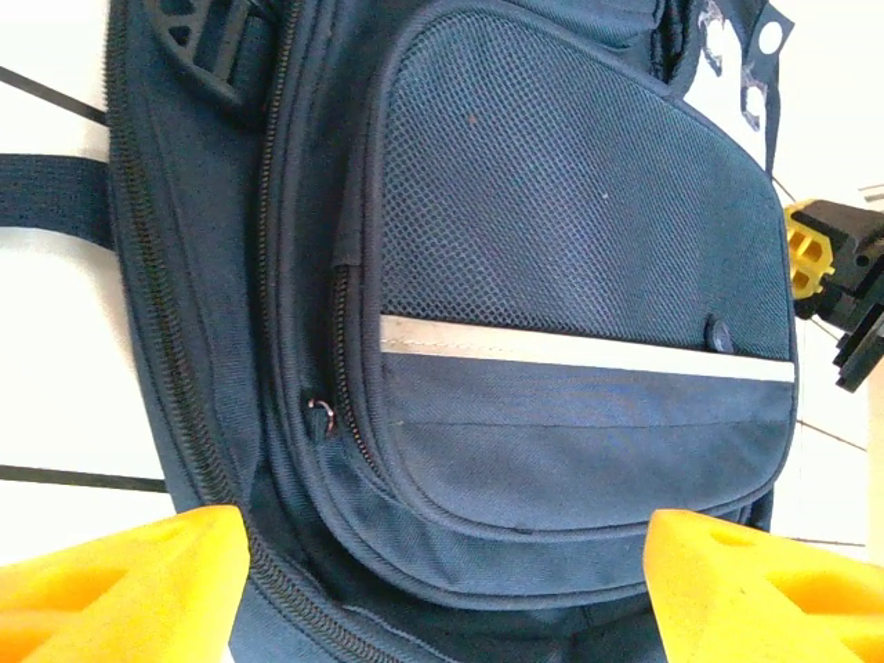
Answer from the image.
Camera's-eye view: which sideways move, left or right, would risk hitting the black plastic buckle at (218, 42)? Answer: left
Tapping the black plastic buckle on its left edge sends it which way, away from the centre or toward the centre of the image? Answer: toward the centre
